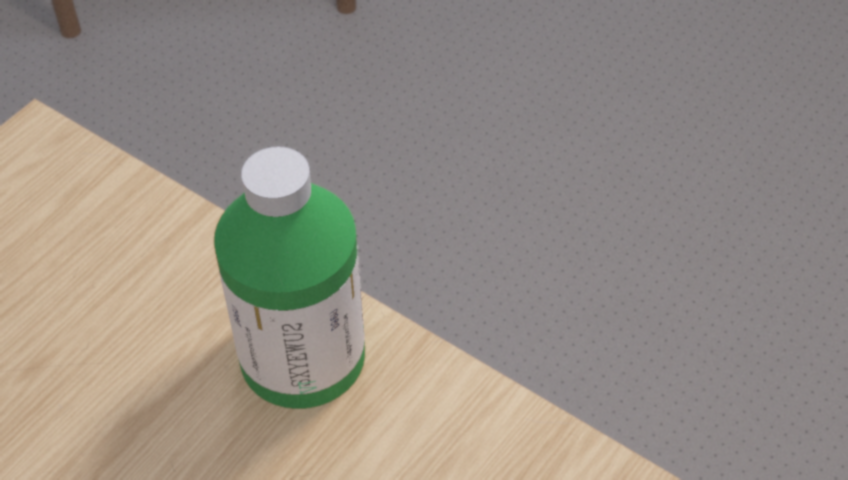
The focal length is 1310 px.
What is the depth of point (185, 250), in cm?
74.3
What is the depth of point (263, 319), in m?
0.617
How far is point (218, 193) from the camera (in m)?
1.611
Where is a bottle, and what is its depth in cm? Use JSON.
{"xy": [291, 283], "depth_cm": 59.6}
